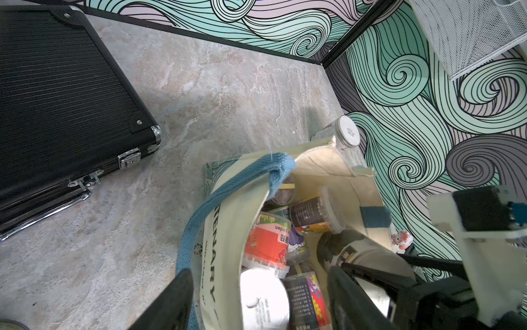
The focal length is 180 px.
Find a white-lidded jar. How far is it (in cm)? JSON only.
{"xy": [343, 128], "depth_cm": 48.1}
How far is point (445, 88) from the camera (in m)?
0.53
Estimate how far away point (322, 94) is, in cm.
67.5
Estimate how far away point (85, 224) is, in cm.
23.9
